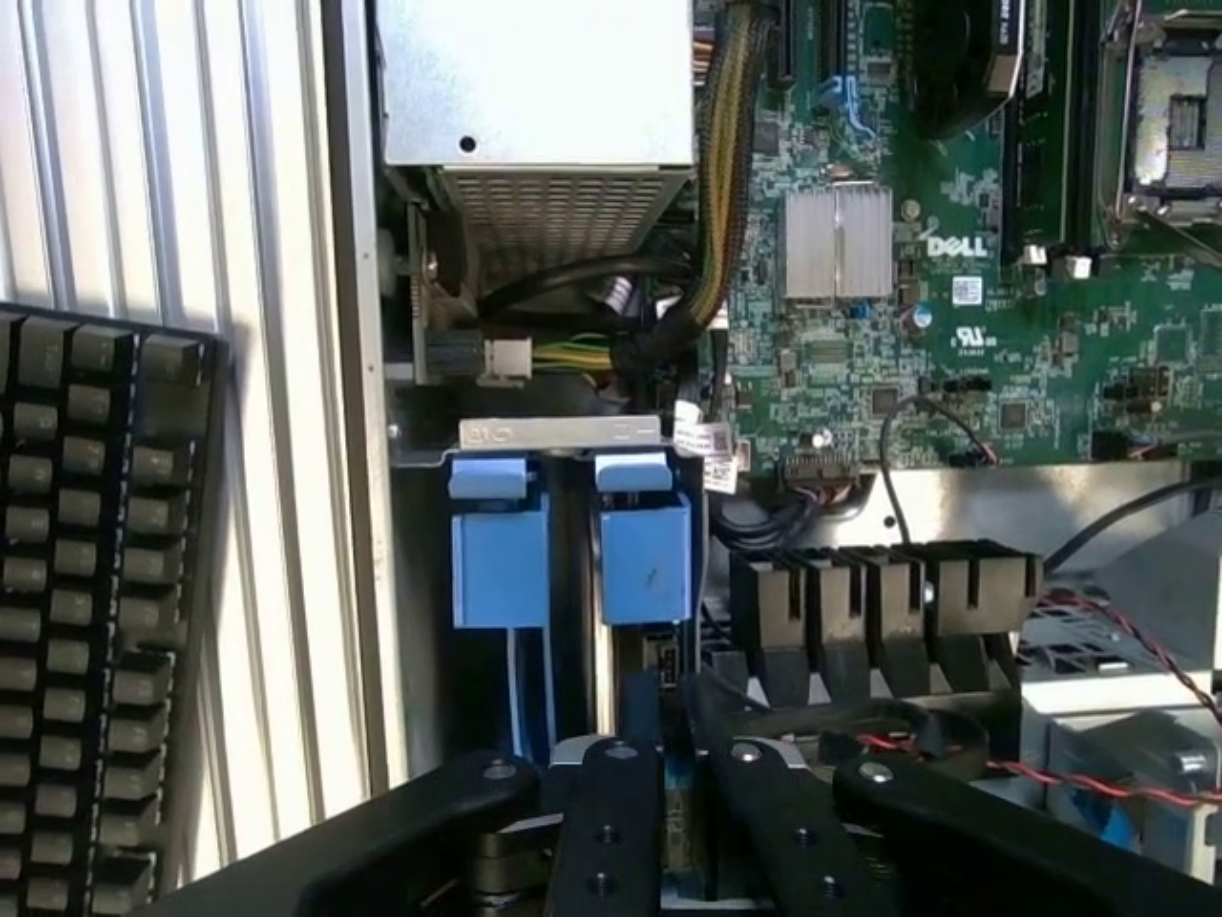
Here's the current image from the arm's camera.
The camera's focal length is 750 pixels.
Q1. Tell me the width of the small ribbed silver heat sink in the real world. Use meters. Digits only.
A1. 0.044

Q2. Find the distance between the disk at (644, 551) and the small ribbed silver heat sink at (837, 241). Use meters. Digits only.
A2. 0.188

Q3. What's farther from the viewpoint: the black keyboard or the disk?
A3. black keyboard

